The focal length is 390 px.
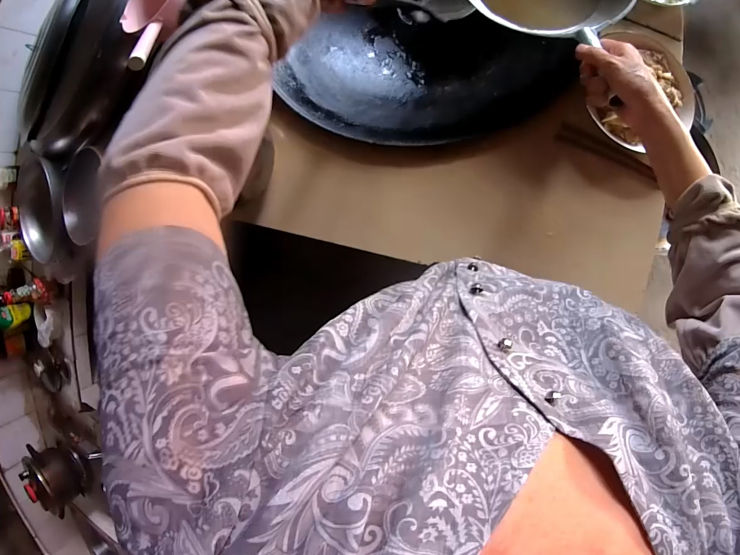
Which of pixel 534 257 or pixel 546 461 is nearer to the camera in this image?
pixel 546 461

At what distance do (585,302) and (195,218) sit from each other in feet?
0.929

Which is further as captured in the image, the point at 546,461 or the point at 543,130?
the point at 543,130

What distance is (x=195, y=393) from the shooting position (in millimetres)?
149

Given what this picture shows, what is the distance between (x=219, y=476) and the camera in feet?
0.416

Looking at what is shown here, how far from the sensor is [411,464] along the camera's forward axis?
0.160 meters

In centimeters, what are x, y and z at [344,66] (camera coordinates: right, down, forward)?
(-5.3, -36.5, 60.0)

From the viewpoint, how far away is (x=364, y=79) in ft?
1.958

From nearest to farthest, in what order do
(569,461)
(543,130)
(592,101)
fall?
(569,461) → (592,101) → (543,130)

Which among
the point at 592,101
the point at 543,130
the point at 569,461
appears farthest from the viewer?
the point at 543,130

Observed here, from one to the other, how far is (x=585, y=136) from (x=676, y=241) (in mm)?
231

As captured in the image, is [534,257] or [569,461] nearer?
[569,461]

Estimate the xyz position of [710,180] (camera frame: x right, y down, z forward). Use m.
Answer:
(0.295, -0.088, 0.232)

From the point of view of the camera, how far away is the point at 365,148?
1.736ft

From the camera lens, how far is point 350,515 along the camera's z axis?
0.431 feet

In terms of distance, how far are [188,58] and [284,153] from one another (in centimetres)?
37.0

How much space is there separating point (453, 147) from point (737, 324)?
0.406 metres

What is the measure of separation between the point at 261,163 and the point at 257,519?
0.484 m

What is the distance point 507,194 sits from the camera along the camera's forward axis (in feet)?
1.569

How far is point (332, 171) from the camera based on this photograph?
0.543 metres

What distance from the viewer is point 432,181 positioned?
0.503 meters

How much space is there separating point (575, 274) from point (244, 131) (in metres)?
0.447

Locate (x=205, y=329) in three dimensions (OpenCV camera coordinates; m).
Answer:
(-0.079, 0.024, 0.172)
